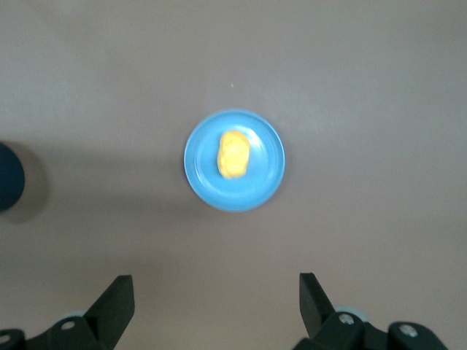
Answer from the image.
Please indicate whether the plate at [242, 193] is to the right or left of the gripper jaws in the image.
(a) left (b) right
(b) right
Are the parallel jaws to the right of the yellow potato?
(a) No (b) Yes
(a) No
